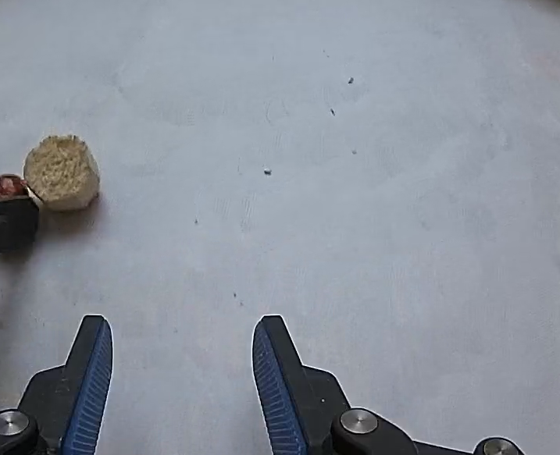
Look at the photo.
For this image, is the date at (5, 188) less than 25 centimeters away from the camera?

Yes

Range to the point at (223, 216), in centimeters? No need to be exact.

17 centimeters

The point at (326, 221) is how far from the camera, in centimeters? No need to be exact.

17 centimeters

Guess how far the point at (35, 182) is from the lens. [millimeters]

161 millimeters

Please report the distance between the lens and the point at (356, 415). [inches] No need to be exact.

3 inches

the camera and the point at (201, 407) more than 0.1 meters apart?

Yes

